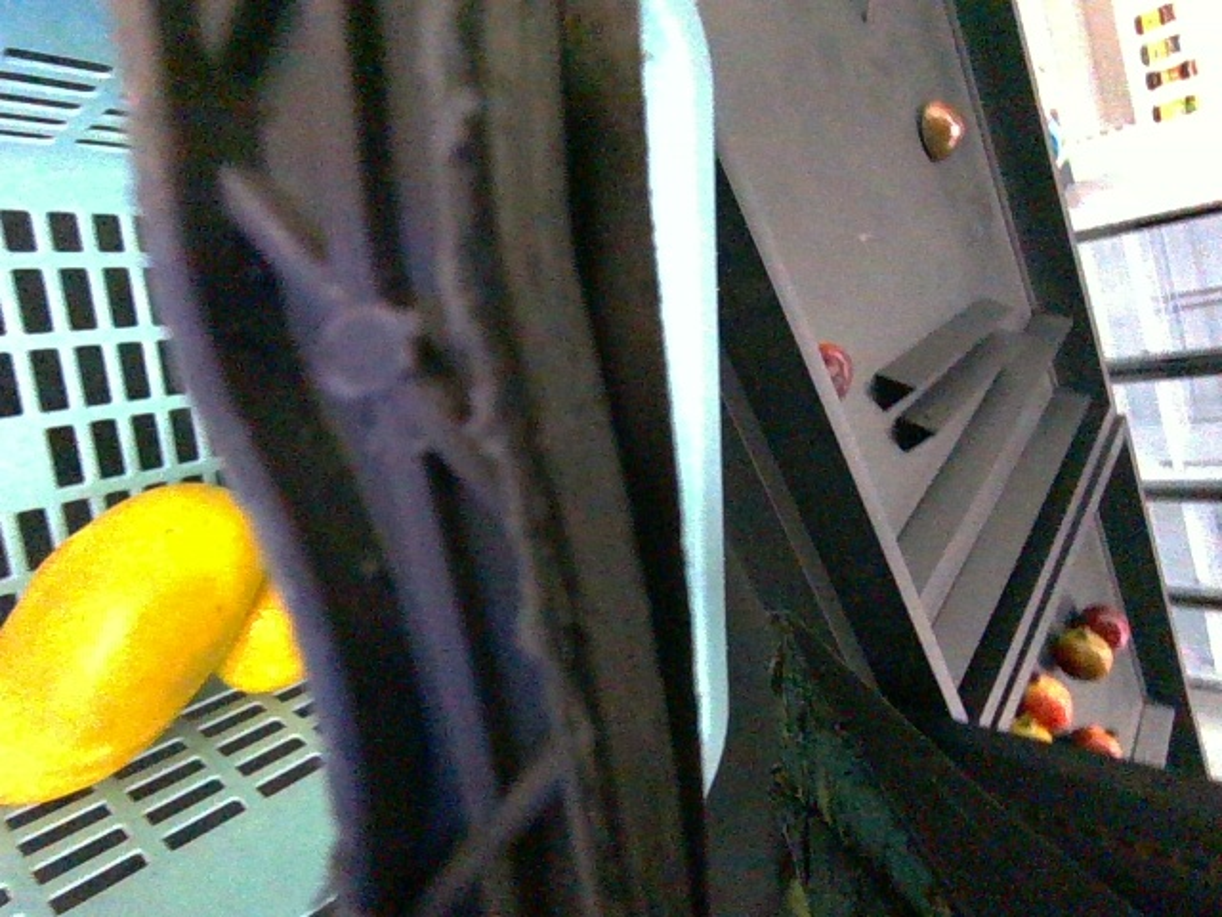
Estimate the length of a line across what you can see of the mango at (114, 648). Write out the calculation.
Real span ~ 6.3 cm
Edge pixels: (36, 570), (178, 712)
Apparent span = sqrt((178 - 36)**2 + (712 - 570)**2) = 201 px
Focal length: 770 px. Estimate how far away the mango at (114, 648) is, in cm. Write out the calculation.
Depth = focal length * real span / apparent span = 770 * 6.3 / 201 = 24.1 cm
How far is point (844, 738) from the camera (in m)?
0.077
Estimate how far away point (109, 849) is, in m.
0.235
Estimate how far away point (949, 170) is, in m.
1.021
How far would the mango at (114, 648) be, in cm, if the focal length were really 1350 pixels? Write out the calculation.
Depth = focal length * real span / apparent span = 1350 * 6.3 / 201 = 42.3 cm
